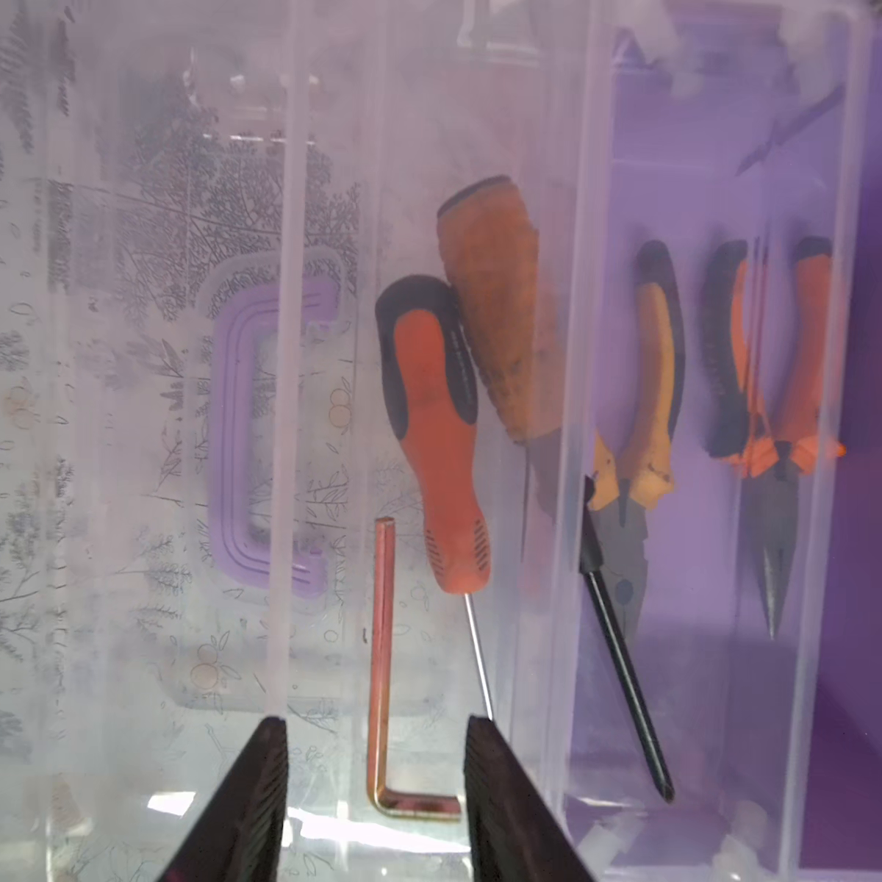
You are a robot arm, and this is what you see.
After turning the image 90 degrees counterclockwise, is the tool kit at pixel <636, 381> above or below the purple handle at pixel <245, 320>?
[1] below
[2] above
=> 2
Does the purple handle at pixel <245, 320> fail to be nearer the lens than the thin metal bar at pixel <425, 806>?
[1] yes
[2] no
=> 1
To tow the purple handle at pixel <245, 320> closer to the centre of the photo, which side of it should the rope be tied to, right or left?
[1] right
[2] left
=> 1
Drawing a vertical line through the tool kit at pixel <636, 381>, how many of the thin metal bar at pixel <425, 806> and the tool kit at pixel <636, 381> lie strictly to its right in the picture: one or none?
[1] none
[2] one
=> 1
